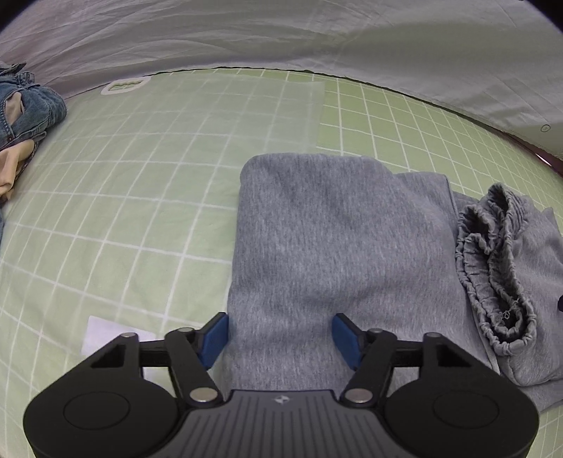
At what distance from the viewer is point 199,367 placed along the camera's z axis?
7.3cm

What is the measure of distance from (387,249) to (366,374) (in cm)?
10.8

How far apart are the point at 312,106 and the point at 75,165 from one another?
0.296 metres

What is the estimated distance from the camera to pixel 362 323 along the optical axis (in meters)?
0.152

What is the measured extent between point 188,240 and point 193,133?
0.135 metres

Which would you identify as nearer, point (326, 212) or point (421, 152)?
point (326, 212)

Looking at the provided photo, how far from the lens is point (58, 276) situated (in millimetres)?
161

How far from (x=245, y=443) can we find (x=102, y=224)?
215mm

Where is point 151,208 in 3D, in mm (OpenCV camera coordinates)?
(-108, -39, 197)

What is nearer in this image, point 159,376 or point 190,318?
point 159,376

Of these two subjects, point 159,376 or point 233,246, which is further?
point 233,246

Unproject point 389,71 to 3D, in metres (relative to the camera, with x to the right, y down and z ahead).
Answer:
(0.181, -0.306, 0.328)

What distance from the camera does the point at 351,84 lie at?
0.334m

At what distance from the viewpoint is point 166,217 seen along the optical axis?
19.4 cm

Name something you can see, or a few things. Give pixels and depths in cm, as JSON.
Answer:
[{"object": "green mat", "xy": [123, 211], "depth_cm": 19.4}, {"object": "gathered elastic waistband", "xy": [493, 268], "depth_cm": 15.9}]

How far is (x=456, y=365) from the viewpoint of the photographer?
0.234 feet

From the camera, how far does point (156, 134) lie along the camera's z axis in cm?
24.5

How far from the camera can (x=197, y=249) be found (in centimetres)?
18.3
